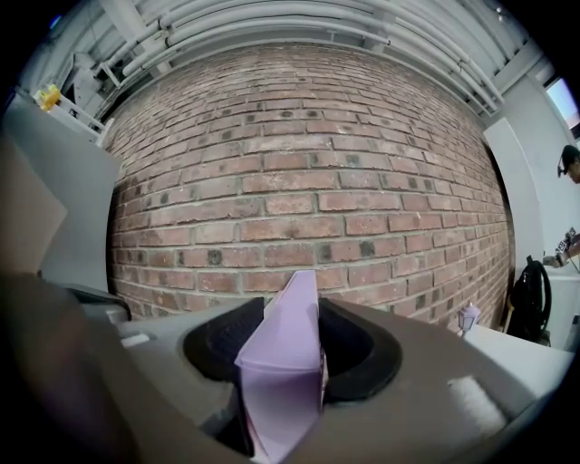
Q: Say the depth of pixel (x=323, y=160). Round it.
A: 33 centimeters
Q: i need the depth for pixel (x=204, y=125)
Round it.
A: 36 centimeters
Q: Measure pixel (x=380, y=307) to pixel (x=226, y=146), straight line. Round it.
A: 61 centimeters
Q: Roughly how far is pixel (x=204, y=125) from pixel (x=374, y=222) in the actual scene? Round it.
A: 61 centimeters
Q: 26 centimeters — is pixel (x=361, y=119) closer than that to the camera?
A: no
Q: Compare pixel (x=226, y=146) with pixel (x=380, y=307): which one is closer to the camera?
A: pixel (x=380, y=307)
